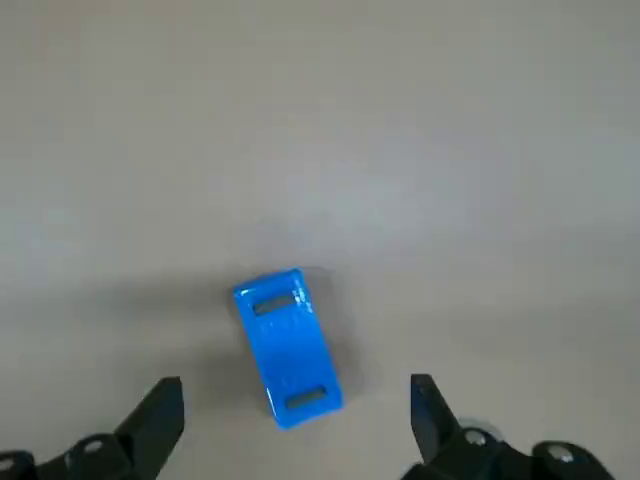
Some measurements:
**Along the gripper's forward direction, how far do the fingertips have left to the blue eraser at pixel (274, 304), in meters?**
0.139 m

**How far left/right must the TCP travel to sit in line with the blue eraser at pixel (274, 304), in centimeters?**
left 2.8 cm

